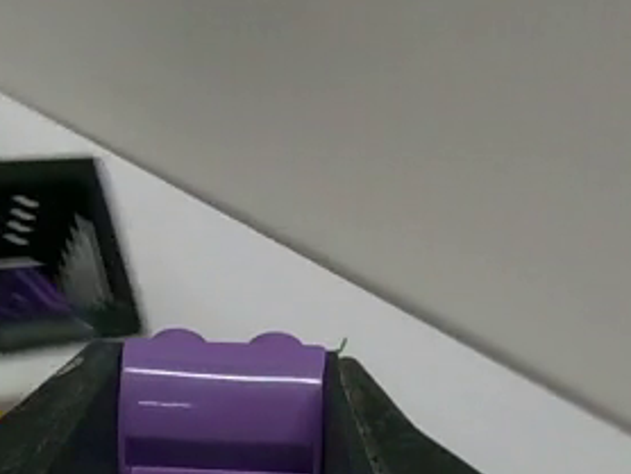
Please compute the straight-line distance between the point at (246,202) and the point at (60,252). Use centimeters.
17.3 cm
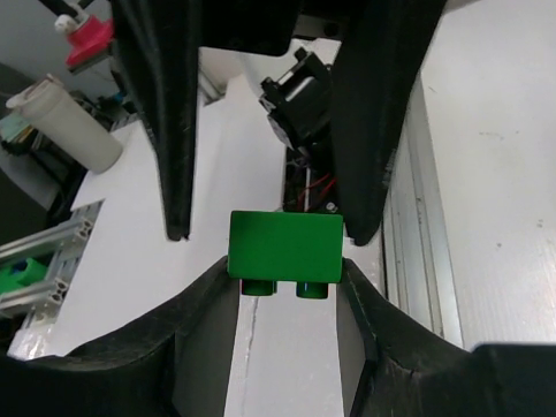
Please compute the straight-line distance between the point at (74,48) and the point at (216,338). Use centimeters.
147.0 cm
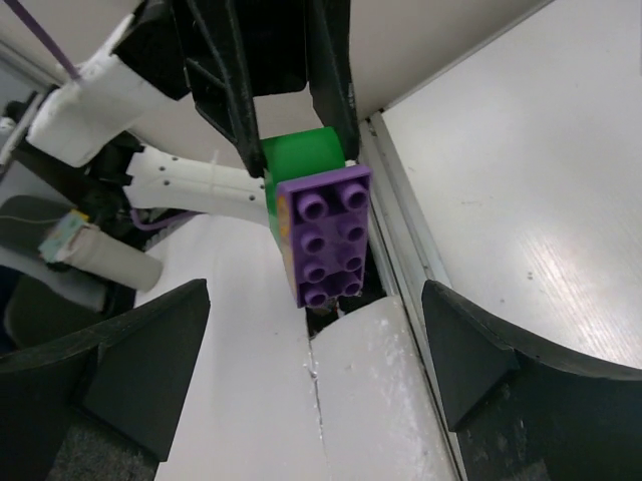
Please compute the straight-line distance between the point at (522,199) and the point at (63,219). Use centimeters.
270.7 cm
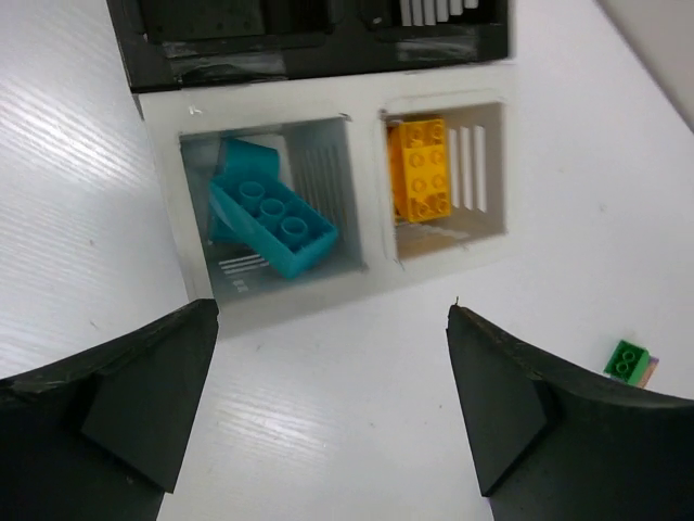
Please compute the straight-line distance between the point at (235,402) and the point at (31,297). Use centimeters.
16.0 cm
